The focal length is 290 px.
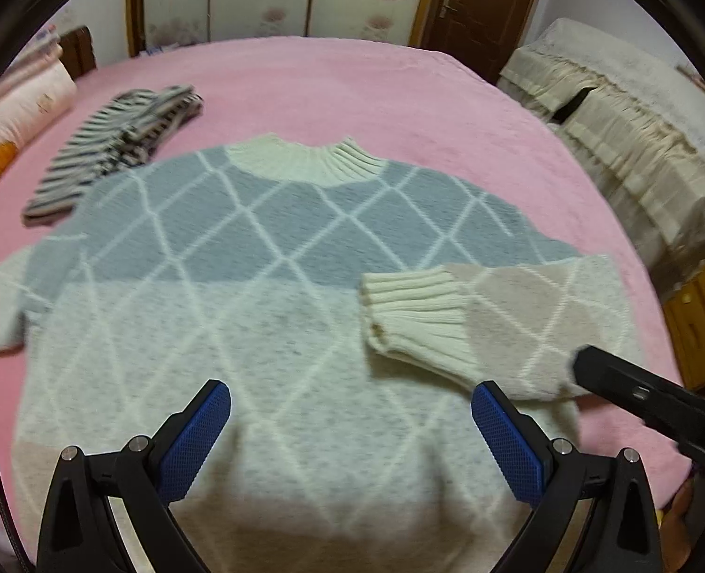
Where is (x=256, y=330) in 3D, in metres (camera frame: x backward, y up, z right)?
(-0.166, -0.026, -0.058)

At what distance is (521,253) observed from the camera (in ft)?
0.789

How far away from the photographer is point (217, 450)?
0.400ft

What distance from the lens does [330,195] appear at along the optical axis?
245 millimetres

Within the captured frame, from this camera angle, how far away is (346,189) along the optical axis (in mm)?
254

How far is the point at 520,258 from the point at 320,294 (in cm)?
18.8

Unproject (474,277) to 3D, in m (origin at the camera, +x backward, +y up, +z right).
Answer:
(-0.205, 0.008, 0.092)

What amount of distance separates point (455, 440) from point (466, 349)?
0.057m

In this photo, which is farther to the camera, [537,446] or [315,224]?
[315,224]

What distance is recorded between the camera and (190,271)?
18.2 cm

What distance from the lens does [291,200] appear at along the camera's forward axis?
0.235 metres

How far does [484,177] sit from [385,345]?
277 millimetres

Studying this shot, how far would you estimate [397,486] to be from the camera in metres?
0.124

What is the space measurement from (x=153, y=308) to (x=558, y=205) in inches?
18.49

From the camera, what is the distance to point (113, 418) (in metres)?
0.117

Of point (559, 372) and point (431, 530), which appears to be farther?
point (559, 372)

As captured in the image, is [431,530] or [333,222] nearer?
[431,530]

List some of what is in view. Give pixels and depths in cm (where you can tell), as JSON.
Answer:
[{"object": "ribbed cuff", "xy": [410, 307], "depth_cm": 17.6}, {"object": "wooden cabinet", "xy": [697, 321]}, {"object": "small knit sweater", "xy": [265, 284], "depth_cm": 18.5}, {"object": "pink bed", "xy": [349, 91], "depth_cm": 43.6}]
